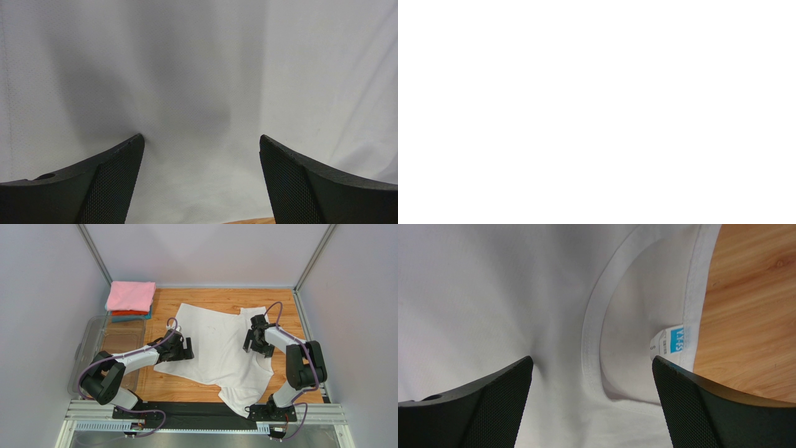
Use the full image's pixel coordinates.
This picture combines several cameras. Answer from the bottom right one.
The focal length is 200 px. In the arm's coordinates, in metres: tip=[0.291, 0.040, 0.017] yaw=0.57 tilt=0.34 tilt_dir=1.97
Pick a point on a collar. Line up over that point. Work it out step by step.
Collar: pixel (594, 336)
Where the gripper would land: (593, 352)
Gap right in the image ≈ 0.001 m
Gap up in the image ≈ 0.015 m
Image right, in the arm's axes = (cos(yaw), sin(yaw)) = (cos(0.57), sin(0.57)) = (0.842, 0.540)
Image up, in the arm's axes = (-sin(yaw), cos(yaw)) = (-0.540, 0.842)
Move = gap right * image right + gap up * image up = 0.001 * (0.842, 0.540) + 0.015 * (-0.540, 0.842) = (-0.007, 0.013) m
Goal = tip + move = (0.291, 0.040) + (-0.007, 0.013) = (0.284, 0.053) m
Distance to move = sqrt((-0.007)^2 + 0.013^2) = 0.015 m
Lined up before the move (within 0.02 m)? 0.015 < 0.02, so yes
